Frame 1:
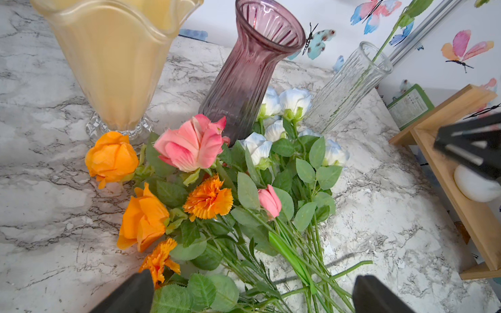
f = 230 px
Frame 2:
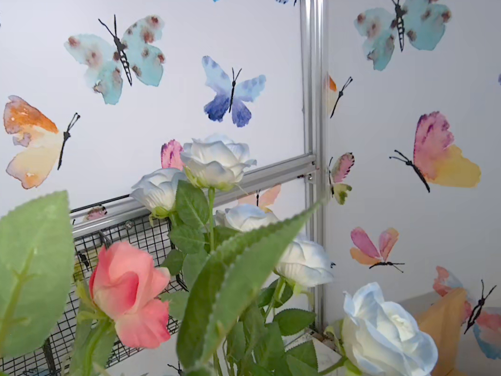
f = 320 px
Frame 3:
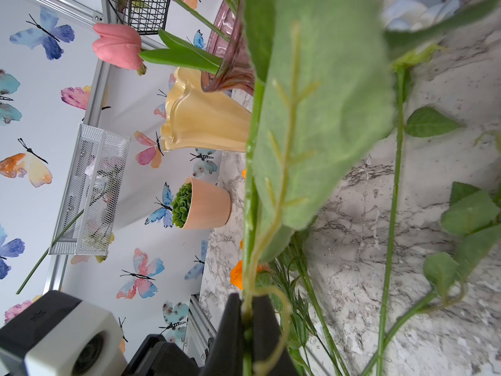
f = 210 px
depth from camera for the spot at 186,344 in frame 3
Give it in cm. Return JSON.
{"result_cm": 69.5}

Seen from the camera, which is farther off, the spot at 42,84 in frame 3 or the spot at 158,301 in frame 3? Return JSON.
{"result": "spot at 158,301 in frame 3"}

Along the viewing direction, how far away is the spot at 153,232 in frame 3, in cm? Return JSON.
{"result_cm": 68.7}

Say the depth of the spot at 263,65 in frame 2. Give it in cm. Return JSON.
{"result_cm": 62.3}

